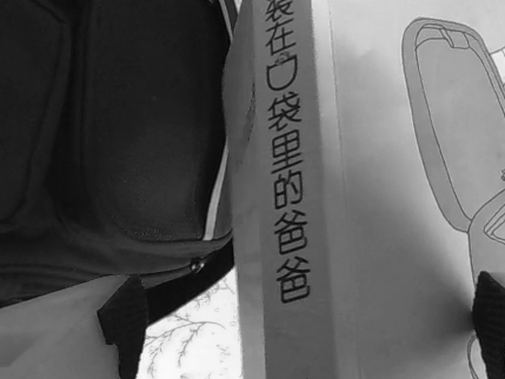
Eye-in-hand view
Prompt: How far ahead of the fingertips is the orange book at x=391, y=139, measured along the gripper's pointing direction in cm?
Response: 1.5

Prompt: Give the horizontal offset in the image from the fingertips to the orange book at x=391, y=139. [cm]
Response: right 1.7

